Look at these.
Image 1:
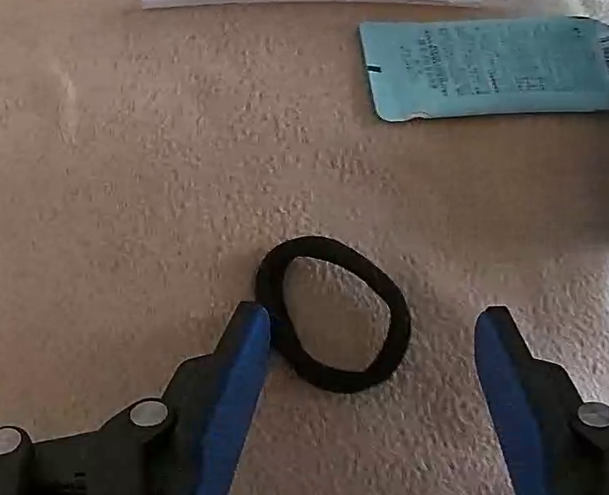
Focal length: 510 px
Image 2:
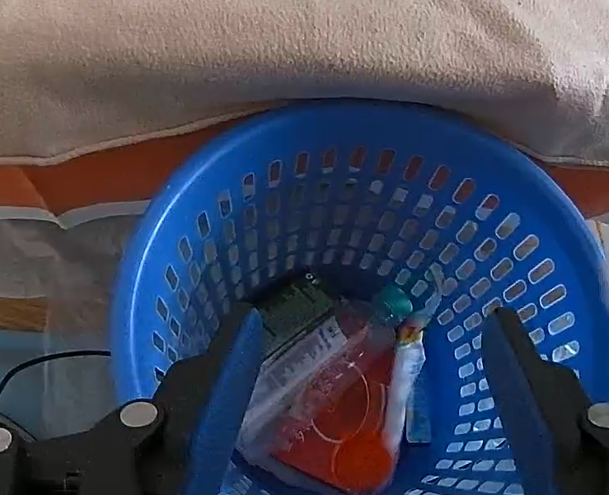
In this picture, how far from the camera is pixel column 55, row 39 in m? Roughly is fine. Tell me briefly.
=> Approximately 0.19 meters.
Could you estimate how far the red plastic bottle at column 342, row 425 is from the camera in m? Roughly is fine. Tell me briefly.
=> Maybe 0.40 meters.
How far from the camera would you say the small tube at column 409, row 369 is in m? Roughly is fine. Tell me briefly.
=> Around 0.39 meters.
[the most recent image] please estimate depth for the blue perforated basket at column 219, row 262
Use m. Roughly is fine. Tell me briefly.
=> About 0.32 meters from the camera.
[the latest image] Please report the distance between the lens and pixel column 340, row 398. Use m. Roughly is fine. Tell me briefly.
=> It's 0.40 meters away.
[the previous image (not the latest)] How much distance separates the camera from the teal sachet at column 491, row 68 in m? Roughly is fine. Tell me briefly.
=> I'd estimate 0.14 meters.
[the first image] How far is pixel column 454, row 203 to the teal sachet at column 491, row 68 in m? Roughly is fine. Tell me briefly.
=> Close to 0.04 meters.
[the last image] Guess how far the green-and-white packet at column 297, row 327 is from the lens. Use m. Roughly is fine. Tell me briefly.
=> Looks like 0.40 meters.
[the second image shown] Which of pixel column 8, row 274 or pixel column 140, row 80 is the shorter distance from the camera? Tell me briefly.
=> Going with pixel column 140, row 80.
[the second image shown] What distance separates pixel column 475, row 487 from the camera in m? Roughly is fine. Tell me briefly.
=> It's about 0.28 meters away.
